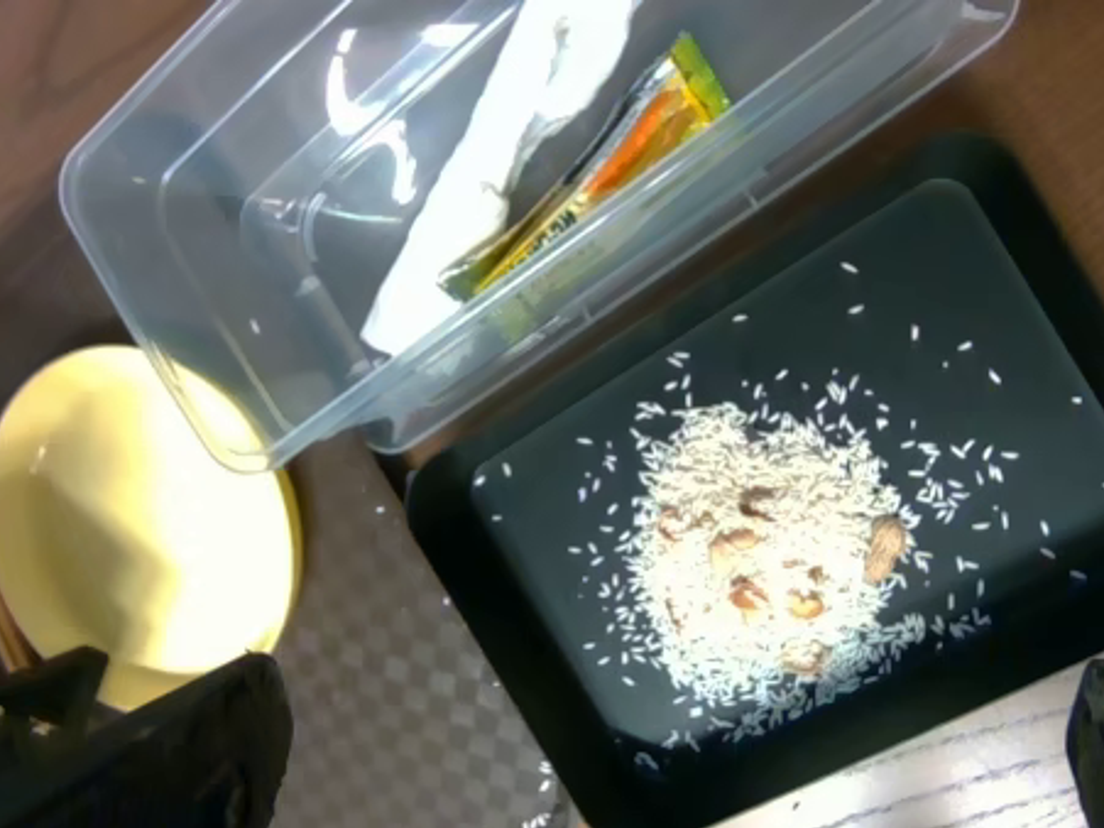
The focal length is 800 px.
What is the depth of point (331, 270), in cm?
36.6
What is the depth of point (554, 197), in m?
0.310
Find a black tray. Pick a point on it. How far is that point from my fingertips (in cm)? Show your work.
Where the fingertips would meet: pixel (666, 729), depth ≈ 9.5 cm
Black tray: pixel (951, 246), depth ≈ 30.4 cm
Forward = object depth − fingertip depth = 30.4 − 9.5 = 20.9 cm
Right of the fingertips ≈ 10.9 cm
Down from the fingertips ≈ -10.8 cm
Distance = √(forward² + right² + down²) = √(20.9² + 10.9² + (-10.8)²) = 25.9 cm
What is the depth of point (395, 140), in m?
0.346
